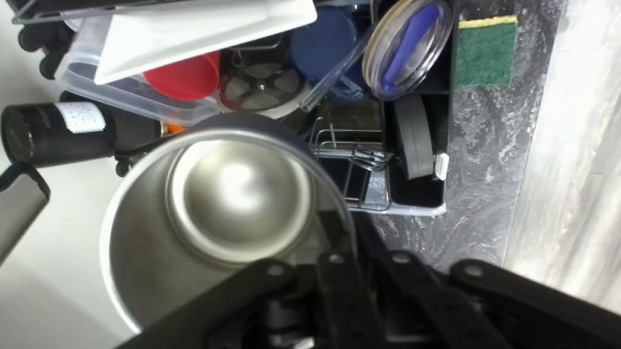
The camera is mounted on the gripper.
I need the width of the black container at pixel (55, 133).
Best guess: 7.4 centimeters.

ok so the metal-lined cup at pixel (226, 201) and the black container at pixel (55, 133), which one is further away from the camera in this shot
The black container lies farther out.

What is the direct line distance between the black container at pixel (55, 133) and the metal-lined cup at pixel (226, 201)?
~38.8 centimeters

